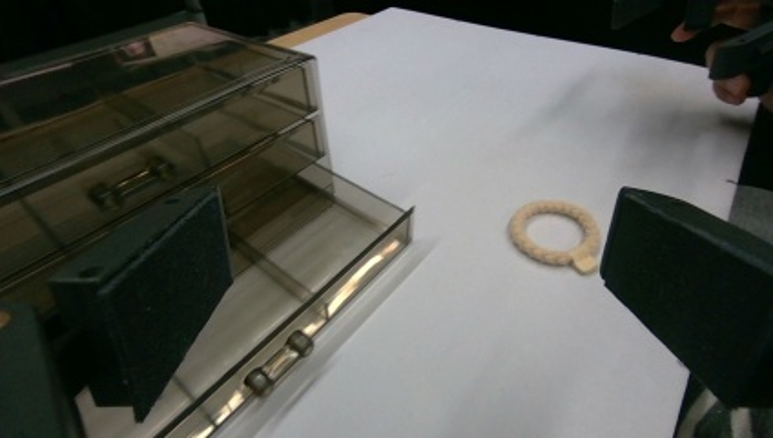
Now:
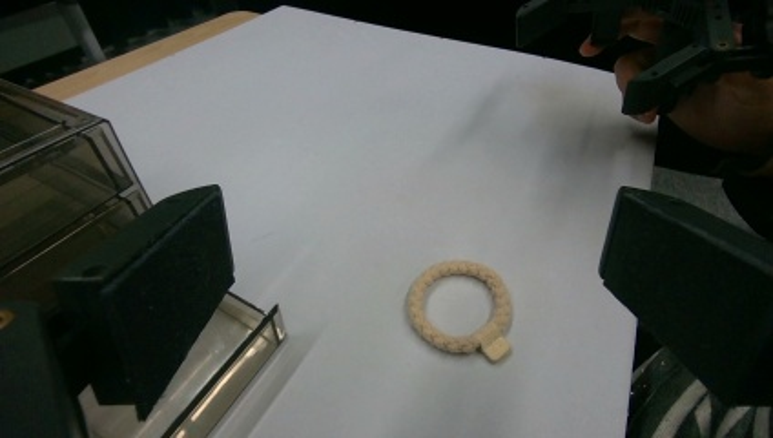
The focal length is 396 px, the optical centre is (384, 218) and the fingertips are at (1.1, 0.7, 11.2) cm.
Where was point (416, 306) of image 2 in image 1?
[518, 228]
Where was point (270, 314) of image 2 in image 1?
[408, 212]
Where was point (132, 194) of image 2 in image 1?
[315, 117]
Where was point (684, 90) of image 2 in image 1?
[769, 58]
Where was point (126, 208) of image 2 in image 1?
[309, 128]
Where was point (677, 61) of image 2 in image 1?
[764, 30]
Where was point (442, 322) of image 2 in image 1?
[539, 241]
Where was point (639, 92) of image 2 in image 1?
[725, 59]
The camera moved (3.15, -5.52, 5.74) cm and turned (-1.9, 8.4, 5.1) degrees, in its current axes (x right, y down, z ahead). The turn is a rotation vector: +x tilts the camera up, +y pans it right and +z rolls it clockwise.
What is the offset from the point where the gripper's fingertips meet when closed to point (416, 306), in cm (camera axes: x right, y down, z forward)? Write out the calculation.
Same point in image 1: (518, 228)
Lens distortion: small
Without the rotation = (518, 228) rotated by (1.9, -8.4, -5.1) degrees = (456, 206)
Disparity in y = 206 - 306 = -100 px
Pixels from centre = 206 - 218 = -12 px
Depth = (focal length × move down - pixels from centre × move ahead) / disparity = (396 × (-5.52) - (-12) × 5.74) / (-100) = (-2185.92 - (-68.88)) / (-100) = -2117.04 / (-100) = 21.2 cm
Right of the camera = (x - centre x) × depth / focal length = (416 - 384) × 21.2 / 396 = 1.7 cm
Down from the camera = (y - centre y) × depth / focal length = (306 - 218) × 21.2 / 396 = 4.7 cm
Offset = (right, down, depth) - fingertips = (1.7, 4.7, 21.2) - (1.1, 0.7, 11.2) = (0.6, 4.0, 10.0) cm
Would the fingertips close on that exact spot? no
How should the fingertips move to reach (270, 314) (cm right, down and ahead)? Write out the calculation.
Same point in image 1: (408, 212)
Lens distortion: small
Without the rotation = (408, 212) rotated by (1.9, -8.4, -5.1) degrees = (349, 199)
Disparity in y = 199 - 314 = -115 px
Pixels from centre = 199 - 218 = -19 px
Depth = (focal length × move down - pixels from centre × move ahead) / disparity = (396 × (-5.52) - (-19) × 5.74) / (-115) = (-2185.92 - (-109.06)) / (-115) = -2076.86 / (-115) = 18.1 cm
Right of the camera = (x - centre x) × depth / focal length = (270 - 384) × 18.1 / 396 = -5.2 cm
Down from the camera = (y - centre y) × depth / focal length = (314 - 218) × 18.1 / 396 = 4.4 cm
Offset = (right, down, depth) - fingertips = (-5.2, 4.4, 18.1) - (1.1, 0.7, 11.2) = (-6.3, 3.7, 6.9) cm
Would the fingertips close on that exact spot? no
